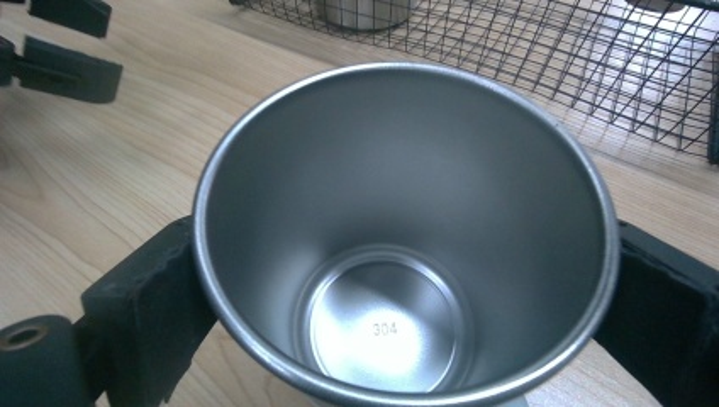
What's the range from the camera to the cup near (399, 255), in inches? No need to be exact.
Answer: 5 in.
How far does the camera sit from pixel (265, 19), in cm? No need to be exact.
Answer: 32 cm.
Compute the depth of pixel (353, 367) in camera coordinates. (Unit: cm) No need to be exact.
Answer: 10 cm.
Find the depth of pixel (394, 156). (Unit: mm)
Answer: 105 mm.
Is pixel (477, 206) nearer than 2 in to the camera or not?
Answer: No.
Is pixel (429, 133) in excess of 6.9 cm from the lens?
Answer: Yes.
